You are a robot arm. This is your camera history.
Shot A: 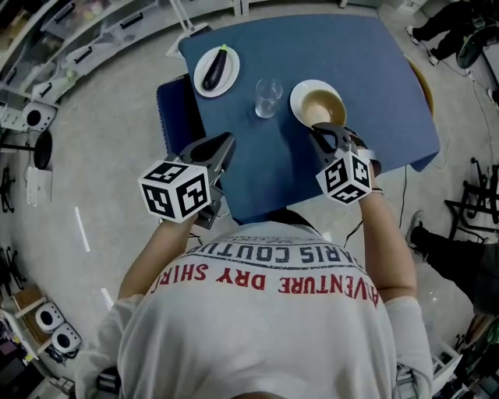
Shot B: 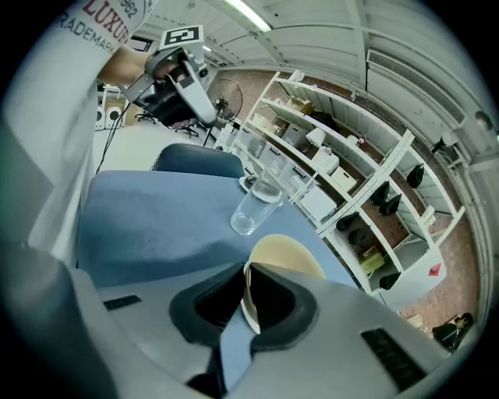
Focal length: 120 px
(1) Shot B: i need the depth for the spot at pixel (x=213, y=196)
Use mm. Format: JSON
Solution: {"answer_mm": 259}
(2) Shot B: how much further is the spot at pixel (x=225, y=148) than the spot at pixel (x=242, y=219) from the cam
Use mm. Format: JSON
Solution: {"answer_mm": 1809}
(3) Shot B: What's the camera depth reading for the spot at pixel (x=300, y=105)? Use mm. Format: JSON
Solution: {"answer_mm": 1154}
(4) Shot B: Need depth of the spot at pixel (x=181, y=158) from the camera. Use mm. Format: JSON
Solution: {"answer_mm": 287}
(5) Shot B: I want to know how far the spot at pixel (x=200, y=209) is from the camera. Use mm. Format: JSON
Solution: {"answer_mm": 213}
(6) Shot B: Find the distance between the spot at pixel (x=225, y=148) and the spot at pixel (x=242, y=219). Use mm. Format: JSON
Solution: {"answer_mm": 2123}
